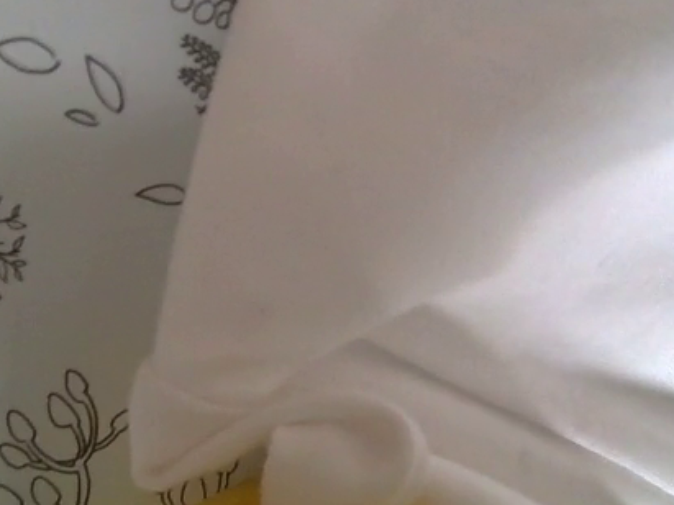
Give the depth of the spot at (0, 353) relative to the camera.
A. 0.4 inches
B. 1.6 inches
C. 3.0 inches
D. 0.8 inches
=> C.
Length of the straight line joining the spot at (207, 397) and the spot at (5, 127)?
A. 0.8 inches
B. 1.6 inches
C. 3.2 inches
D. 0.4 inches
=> B.
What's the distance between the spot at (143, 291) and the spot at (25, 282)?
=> 0.6 inches
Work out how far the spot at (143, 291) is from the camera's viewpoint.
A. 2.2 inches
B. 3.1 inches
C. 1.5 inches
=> B.
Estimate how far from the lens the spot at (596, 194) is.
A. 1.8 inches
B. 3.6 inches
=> B.
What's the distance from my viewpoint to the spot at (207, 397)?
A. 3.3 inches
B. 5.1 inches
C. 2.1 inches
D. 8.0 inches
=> A.
